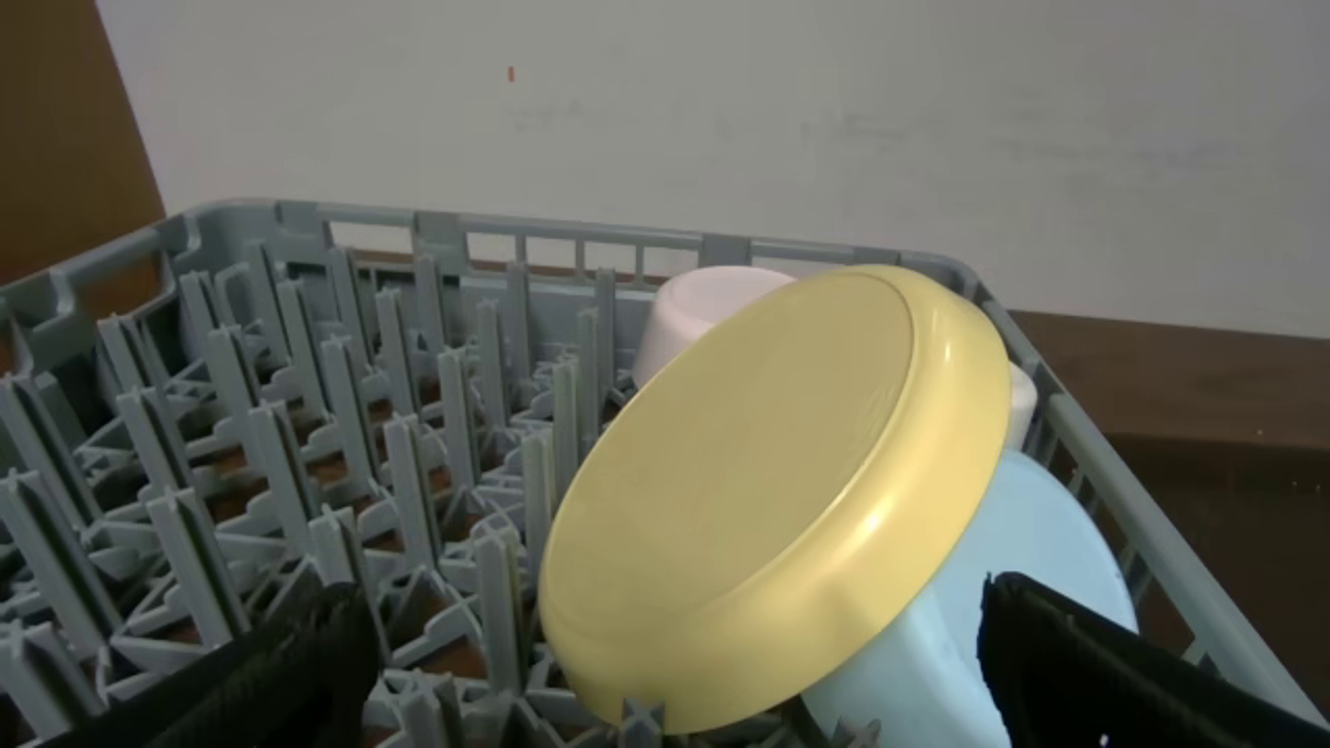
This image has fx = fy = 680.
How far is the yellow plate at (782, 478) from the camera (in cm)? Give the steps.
Real span ≈ 16.1 cm
Edges: (578, 693), (967, 304)
Span in the image = √((967 − 578)² + (693 − 304)²) = 550 px
Distance from the camera = focal length × real span / span in the image = 680 × 16.1 / 550 = 19.9 cm
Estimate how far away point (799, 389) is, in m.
0.213
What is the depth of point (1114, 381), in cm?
50.1
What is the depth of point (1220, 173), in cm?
53.3
